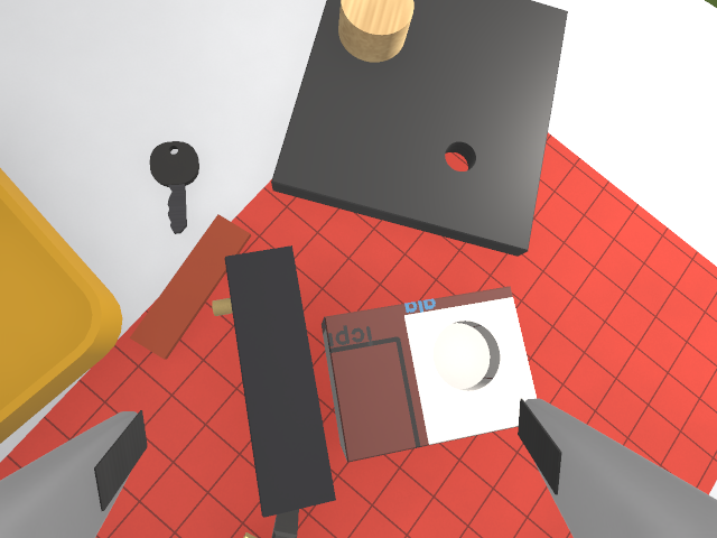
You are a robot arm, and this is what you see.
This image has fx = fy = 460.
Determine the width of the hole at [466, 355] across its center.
0.025 meters
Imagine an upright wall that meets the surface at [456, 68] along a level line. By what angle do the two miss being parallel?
90 degrees
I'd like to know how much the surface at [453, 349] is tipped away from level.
0 degrees
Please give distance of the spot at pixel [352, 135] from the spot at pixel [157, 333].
0.117 meters
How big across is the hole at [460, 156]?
0.014 meters
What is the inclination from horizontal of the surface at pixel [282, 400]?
0 degrees
